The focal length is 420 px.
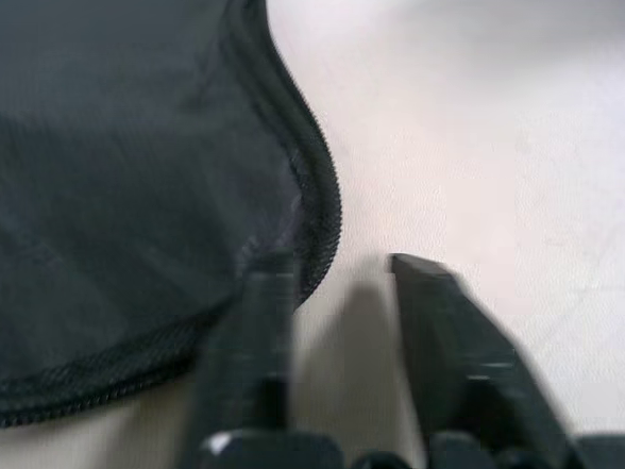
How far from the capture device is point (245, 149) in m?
0.113

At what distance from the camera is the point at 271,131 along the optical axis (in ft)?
0.381

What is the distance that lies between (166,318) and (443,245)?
0.257 feet

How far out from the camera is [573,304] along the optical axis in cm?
11.3

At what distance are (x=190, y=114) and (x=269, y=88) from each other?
24 millimetres

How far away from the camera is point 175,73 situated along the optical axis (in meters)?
0.127

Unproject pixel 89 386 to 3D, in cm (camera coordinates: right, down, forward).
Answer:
(-4.2, 2.9, 7.8)

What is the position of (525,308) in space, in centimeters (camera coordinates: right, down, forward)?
(5.7, 2.0, 11.2)

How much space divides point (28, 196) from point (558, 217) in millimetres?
150

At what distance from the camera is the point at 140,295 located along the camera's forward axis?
0.091 metres

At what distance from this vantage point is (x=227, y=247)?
0.098 m

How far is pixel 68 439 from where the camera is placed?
3.48 inches

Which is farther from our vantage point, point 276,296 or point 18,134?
point 18,134

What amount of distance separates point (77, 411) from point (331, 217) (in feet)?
0.219

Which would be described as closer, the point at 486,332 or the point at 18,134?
the point at 486,332

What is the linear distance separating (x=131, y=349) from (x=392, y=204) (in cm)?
8.3

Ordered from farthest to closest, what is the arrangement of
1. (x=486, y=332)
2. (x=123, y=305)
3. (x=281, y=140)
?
(x=281, y=140), (x=123, y=305), (x=486, y=332)

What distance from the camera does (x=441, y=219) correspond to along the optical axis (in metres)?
0.128

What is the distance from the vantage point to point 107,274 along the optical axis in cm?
9.3

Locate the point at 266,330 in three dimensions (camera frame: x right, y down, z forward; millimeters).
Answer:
(-7, 14, 61)

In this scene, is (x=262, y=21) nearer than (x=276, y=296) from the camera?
No

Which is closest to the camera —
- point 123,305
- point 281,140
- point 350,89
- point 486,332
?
point 486,332

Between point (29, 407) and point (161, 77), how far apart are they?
0.094m
